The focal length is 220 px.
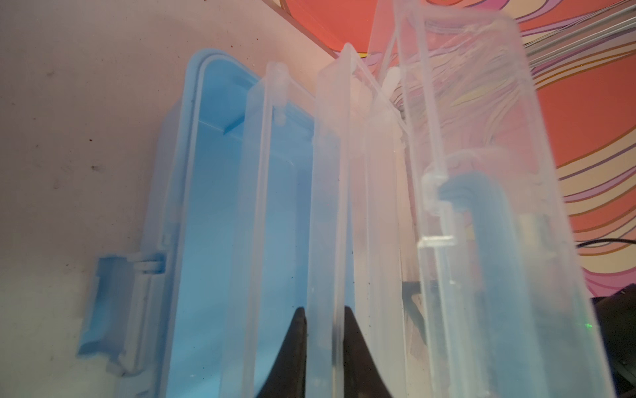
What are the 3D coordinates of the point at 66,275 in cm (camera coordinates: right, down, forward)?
(-14.4, 4.2, 12.6)

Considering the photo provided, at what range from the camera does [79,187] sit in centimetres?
13.5

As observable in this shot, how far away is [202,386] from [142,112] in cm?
19.3

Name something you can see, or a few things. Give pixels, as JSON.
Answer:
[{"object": "clear tray", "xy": [327, 206]}]

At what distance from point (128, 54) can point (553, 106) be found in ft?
2.208

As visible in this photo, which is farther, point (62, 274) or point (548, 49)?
point (548, 49)

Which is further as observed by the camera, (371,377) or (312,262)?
(312,262)

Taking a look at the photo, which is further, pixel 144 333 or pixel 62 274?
pixel 62 274

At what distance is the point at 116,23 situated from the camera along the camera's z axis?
0.162 meters

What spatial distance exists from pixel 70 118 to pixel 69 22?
0.200 feet

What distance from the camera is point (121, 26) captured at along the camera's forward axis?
0.164 m

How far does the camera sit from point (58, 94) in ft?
0.443

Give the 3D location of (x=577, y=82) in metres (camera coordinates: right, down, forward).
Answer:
(0.492, -0.202, 0.423)

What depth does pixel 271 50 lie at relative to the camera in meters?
0.274

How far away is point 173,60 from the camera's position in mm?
187

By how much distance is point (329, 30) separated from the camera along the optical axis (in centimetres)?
37.2

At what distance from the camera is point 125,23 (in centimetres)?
16.7

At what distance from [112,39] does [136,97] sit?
0.129 feet
